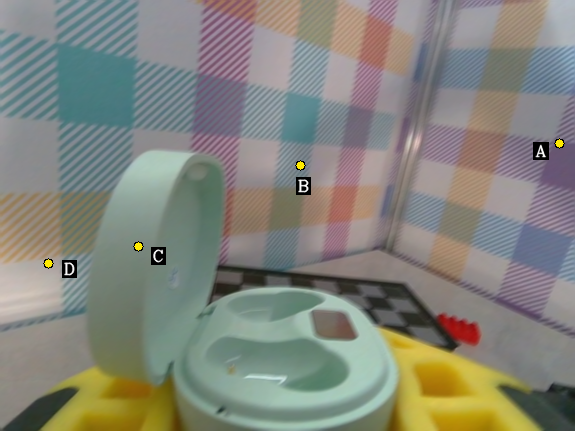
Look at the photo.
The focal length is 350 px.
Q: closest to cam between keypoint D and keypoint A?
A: keypoint D
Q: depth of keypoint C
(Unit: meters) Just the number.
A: 0.052
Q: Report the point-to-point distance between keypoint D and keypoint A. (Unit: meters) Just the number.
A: 0.917
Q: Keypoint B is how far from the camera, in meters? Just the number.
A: 0.703
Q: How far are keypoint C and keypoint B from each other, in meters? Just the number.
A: 0.663
